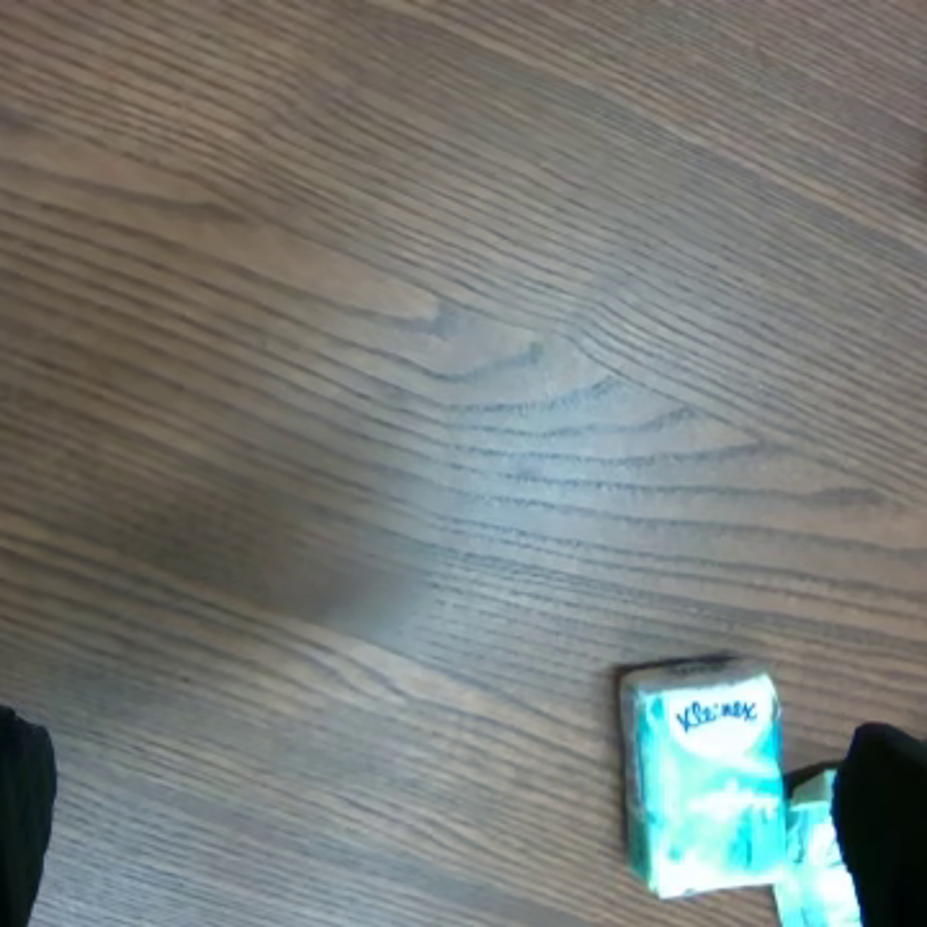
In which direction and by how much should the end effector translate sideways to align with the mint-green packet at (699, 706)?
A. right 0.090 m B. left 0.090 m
A
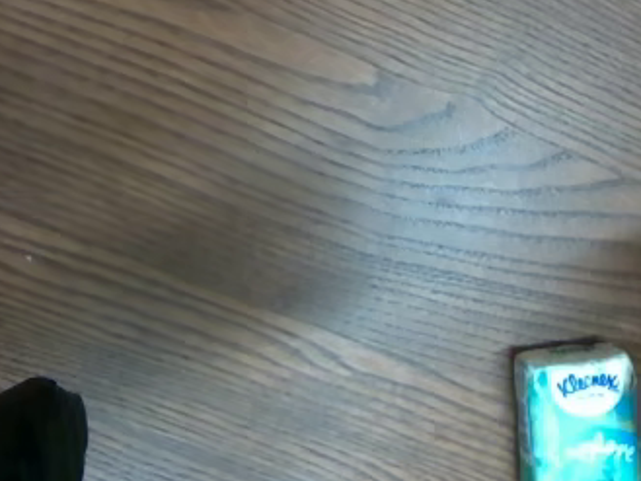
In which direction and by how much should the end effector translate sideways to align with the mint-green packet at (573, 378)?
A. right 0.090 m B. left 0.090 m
A
